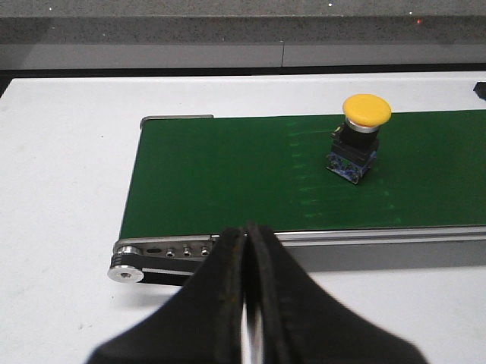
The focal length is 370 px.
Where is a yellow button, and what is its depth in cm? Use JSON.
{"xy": [365, 109], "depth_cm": 31.1}
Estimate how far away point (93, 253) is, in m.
0.374
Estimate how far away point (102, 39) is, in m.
0.532
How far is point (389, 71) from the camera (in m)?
0.590
